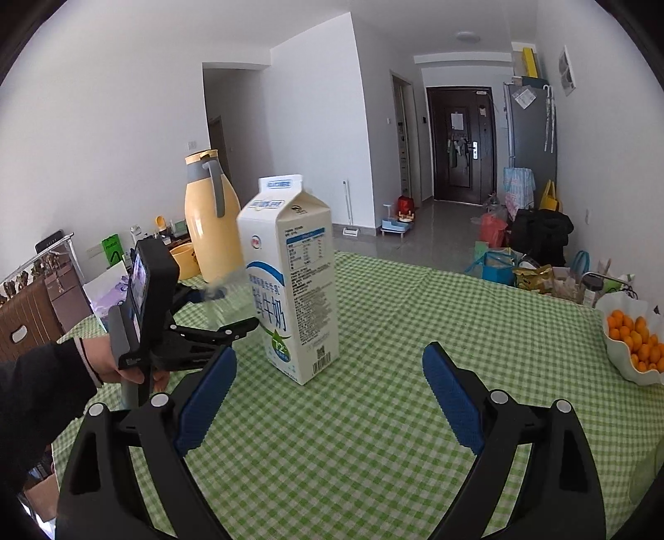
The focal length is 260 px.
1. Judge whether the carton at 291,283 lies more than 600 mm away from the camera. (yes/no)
no
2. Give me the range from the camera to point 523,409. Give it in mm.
Depth: 61 mm.
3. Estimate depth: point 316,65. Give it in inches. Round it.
Close to 91 in.
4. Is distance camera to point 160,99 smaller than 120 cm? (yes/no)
no
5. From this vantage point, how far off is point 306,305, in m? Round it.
0.26 m or so.
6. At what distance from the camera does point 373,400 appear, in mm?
Somewhere near 263 mm.
